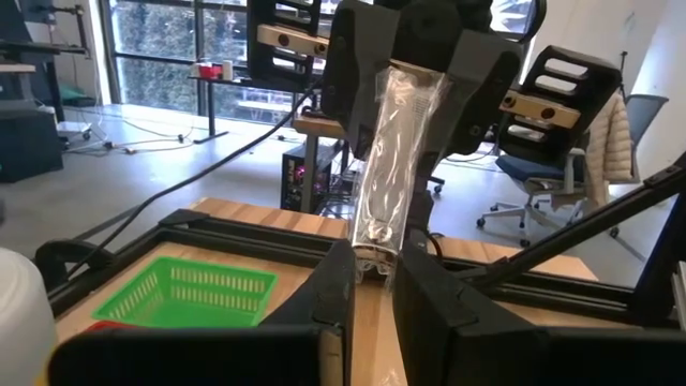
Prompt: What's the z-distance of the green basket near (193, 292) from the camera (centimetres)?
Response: 42 centimeters

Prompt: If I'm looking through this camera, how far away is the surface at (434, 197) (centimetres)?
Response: 310 centimeters

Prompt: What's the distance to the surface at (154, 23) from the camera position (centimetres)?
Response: 420 centimeters

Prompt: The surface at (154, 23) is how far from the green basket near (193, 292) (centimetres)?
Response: 489 centimeters

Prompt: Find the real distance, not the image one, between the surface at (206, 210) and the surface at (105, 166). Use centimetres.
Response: 315 centimeters

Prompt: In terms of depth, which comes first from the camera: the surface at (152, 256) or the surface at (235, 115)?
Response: the surface at (152, 256)

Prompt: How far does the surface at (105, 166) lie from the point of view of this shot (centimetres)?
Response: 315 centimeters

